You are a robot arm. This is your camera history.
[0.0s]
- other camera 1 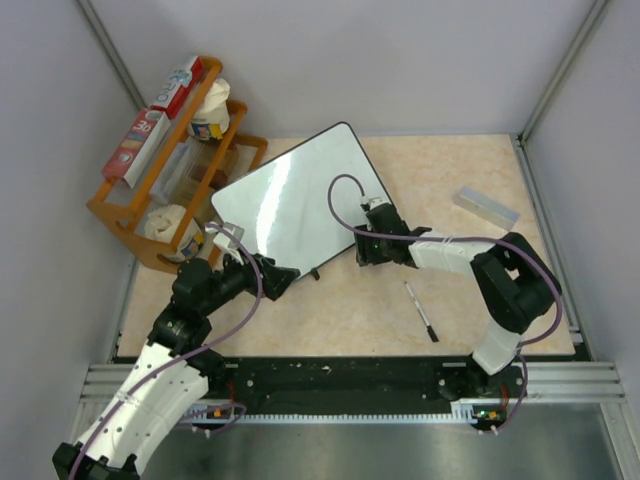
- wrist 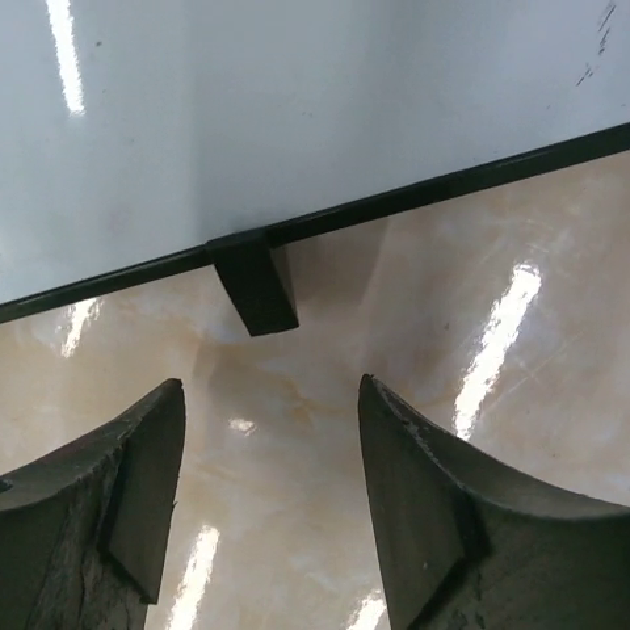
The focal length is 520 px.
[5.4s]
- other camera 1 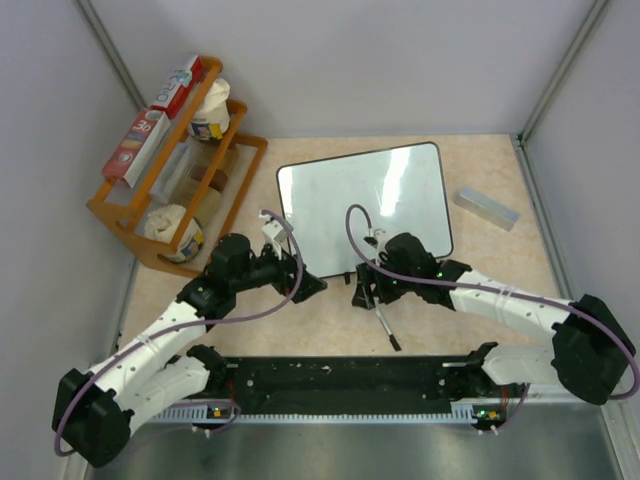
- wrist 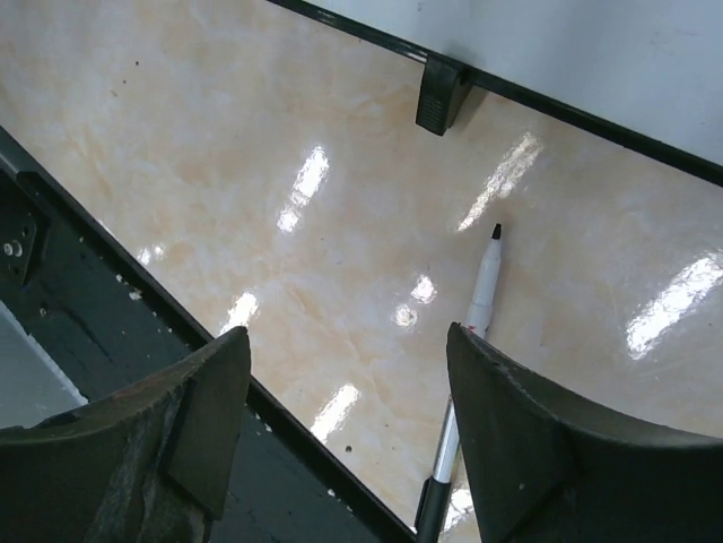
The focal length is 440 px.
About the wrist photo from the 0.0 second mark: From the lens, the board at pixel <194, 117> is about 14.5 cm away.
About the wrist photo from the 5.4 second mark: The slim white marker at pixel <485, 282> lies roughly 7.6 cm from the fingertips.
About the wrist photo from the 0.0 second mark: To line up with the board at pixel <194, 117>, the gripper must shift left.
